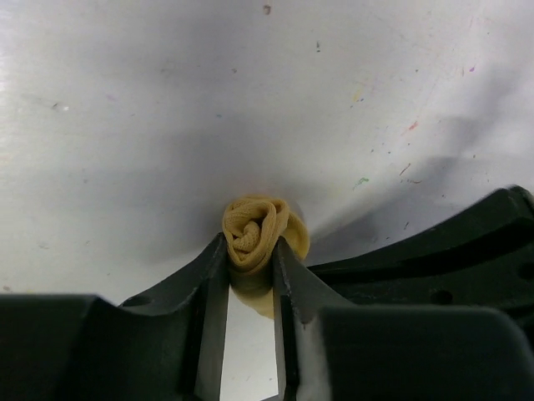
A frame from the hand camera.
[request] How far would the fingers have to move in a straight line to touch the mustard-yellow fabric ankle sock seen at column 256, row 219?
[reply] 0.012 m.
